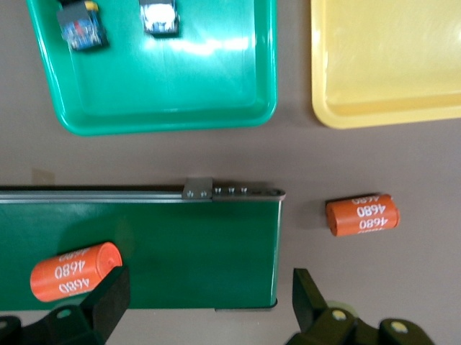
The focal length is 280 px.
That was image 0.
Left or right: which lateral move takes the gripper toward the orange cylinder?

left

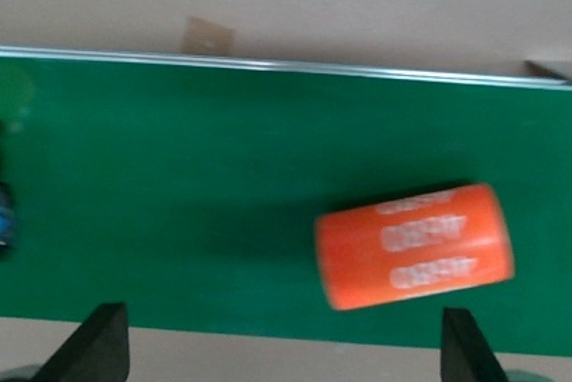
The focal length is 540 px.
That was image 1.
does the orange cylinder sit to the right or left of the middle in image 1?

right

